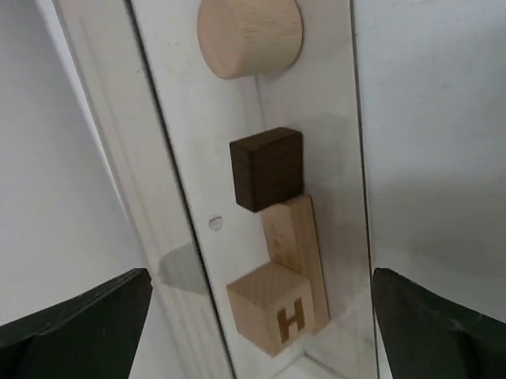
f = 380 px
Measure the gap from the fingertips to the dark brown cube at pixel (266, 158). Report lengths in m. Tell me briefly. My estimate: 0.05m.
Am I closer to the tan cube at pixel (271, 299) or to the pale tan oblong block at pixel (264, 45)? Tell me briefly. The nearer one: the tan cube.
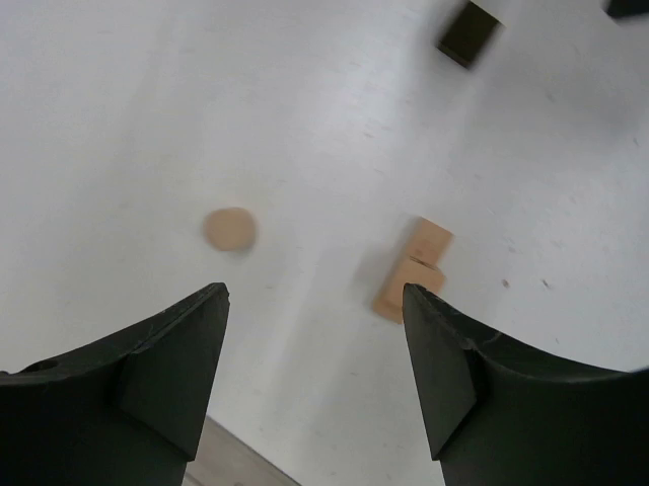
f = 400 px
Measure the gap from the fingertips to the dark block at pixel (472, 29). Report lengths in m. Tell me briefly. My estimate: 0.21m.
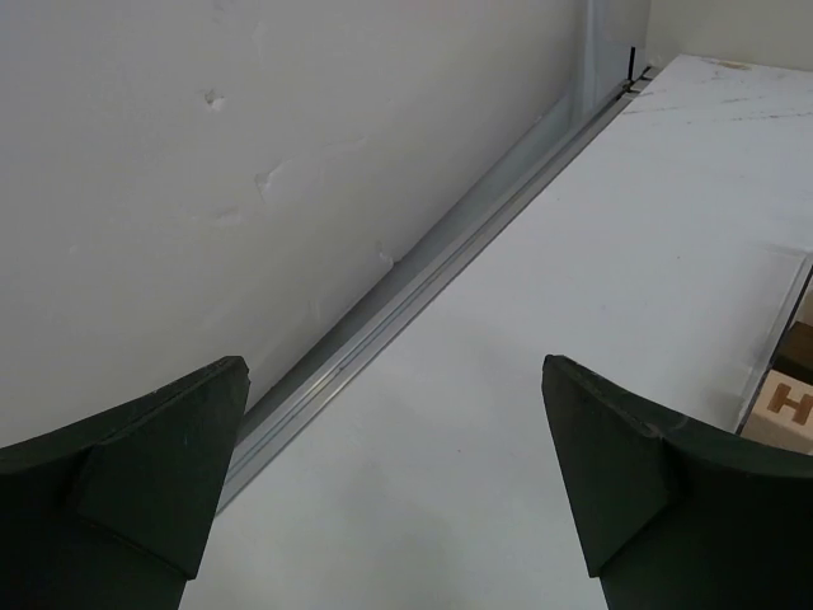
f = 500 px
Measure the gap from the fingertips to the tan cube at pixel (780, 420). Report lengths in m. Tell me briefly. My estimate: 0.20m.
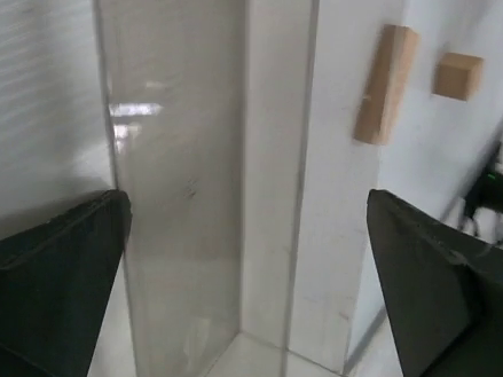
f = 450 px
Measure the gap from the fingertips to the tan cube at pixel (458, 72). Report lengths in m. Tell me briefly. My estimate: 0.29m.
